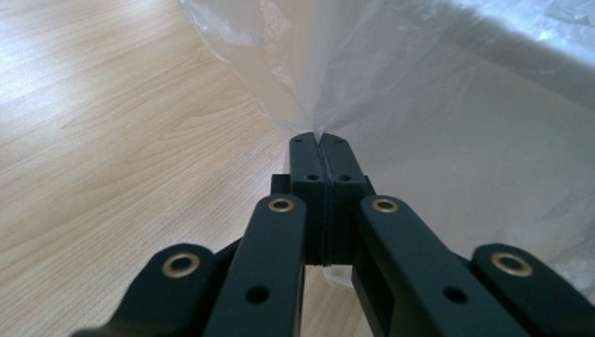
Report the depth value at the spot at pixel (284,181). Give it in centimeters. 10.1 centimeters
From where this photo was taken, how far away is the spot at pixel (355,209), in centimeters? 8.9 centimeters
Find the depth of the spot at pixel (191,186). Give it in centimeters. 20.2 centimeters
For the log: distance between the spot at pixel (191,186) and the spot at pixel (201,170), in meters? 0.014 meters
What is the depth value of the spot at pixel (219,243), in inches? 7.2 inches
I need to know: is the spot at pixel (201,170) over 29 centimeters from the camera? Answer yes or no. no
